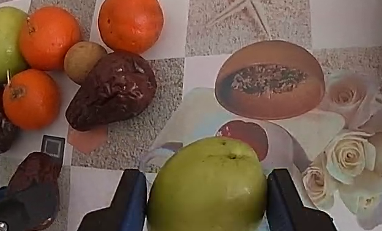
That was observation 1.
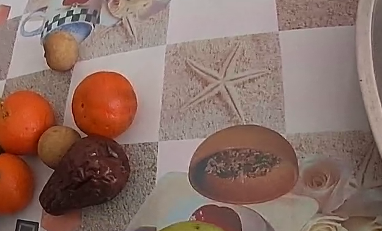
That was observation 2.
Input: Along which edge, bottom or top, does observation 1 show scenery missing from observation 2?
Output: bottom
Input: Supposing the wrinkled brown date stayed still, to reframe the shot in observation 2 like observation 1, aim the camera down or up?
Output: down
